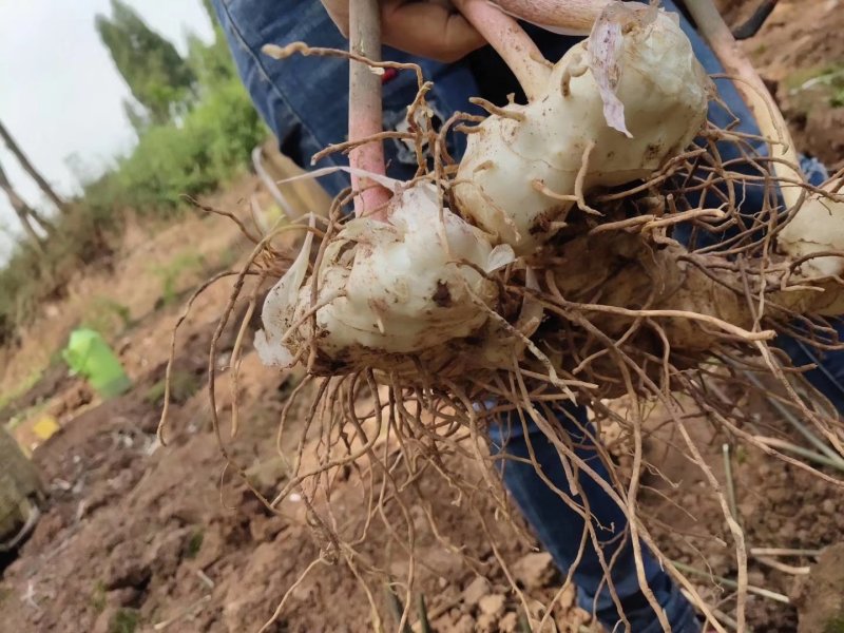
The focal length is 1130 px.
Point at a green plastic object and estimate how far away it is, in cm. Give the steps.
Location: (96, 363)
Edges: (71, 333), (122, 392)
Apparent span = sqrt((122 - 71)**2 + (392 - 333)**2) = 78 px
Real span ~ 30.0 cm
Depth = focal length * real span / apparent span = 1130 * 30.0 / 78 = 434.6 cm
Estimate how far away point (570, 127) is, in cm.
156.8
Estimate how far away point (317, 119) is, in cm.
197.9
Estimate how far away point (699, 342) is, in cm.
171.8
